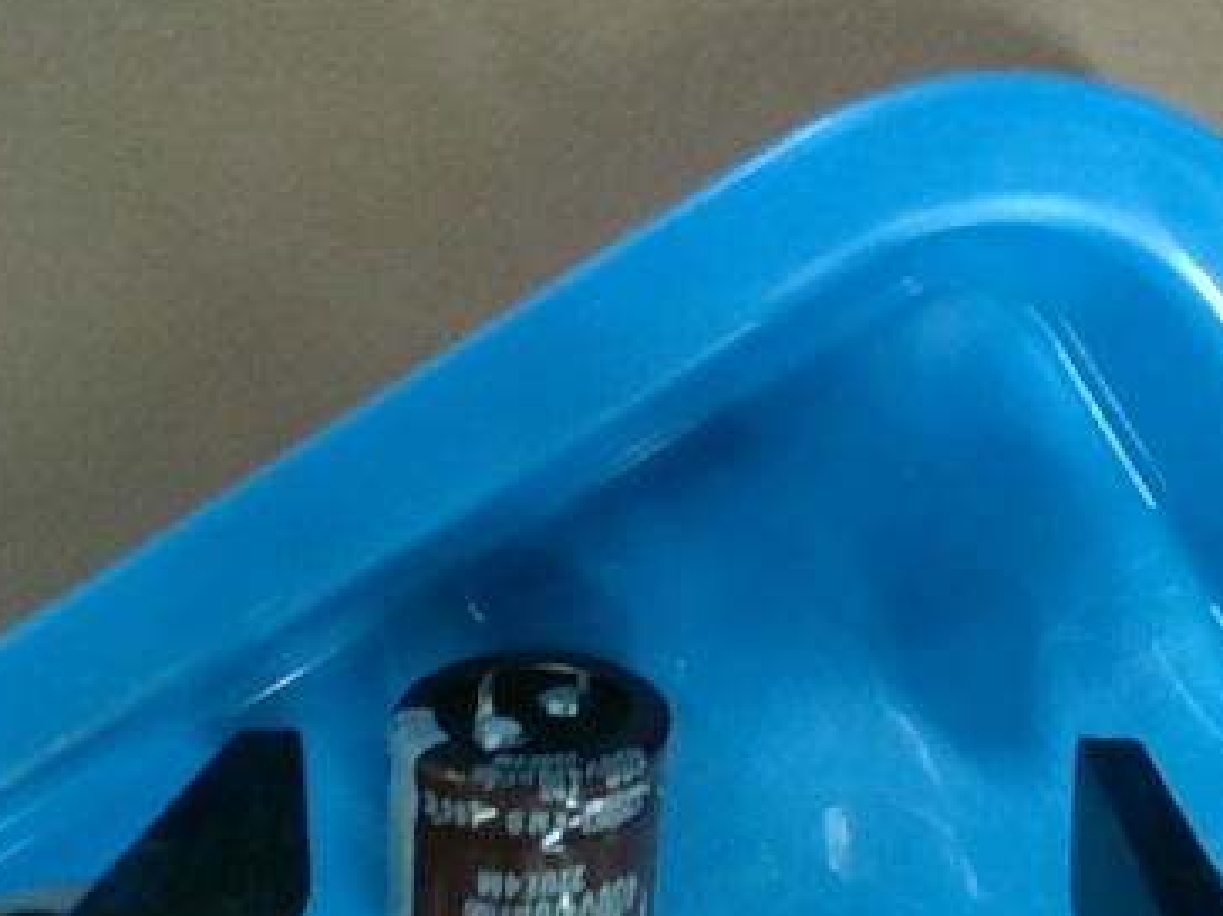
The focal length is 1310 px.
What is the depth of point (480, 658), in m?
0.151
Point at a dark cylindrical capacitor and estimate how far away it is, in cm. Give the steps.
Pixel: (527, 752)
Edges: (392, 880), (651, 880)
Apparent size = 651 - 392 = 259 px
Actual size: about 2.7 cm
Depth = focal length * actual size / apparent size = 1310 * 2.7 / 259 = 13.7 cm
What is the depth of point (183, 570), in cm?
12.4
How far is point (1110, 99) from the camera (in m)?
0.115
